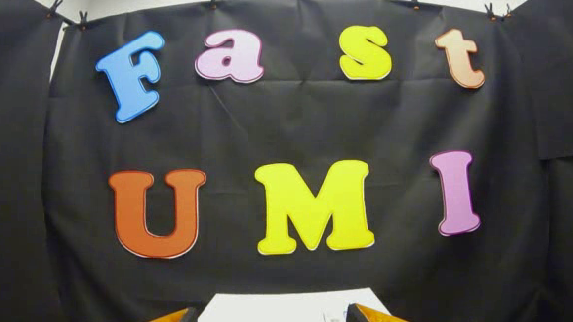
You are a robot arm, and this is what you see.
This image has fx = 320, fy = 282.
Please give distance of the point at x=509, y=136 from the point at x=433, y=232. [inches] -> 20.2 in
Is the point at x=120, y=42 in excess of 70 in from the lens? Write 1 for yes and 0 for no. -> 0
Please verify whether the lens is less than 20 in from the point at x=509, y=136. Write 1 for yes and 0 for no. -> 0
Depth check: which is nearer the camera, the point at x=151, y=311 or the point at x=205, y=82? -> The point at x=151, y=311
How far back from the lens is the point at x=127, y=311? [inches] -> 32.4 in
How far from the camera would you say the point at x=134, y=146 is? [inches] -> 37.6 in
